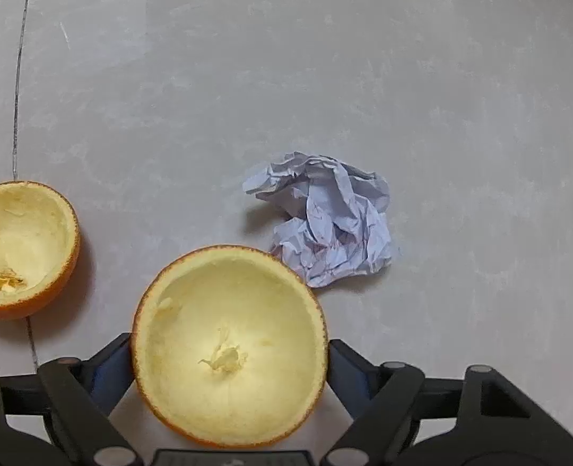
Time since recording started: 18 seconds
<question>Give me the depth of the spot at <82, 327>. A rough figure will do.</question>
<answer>0.18 m.</answer>
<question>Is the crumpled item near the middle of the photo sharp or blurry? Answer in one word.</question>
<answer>Sharp</answer>
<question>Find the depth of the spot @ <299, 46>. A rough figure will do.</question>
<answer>0.27 m.</answer>
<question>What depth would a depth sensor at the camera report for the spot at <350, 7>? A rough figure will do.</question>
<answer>0.31 m.</answer>
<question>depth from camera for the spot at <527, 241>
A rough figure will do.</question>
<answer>0.24 m.</answer>
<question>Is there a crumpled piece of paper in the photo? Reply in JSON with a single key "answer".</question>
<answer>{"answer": "yes"}</answer>
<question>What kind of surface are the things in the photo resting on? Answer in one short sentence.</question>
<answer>They are resting on a plain grey surface with a thin dark line on the left.</answer>
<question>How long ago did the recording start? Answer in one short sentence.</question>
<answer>The recording started 18 seconds ago.</answer>
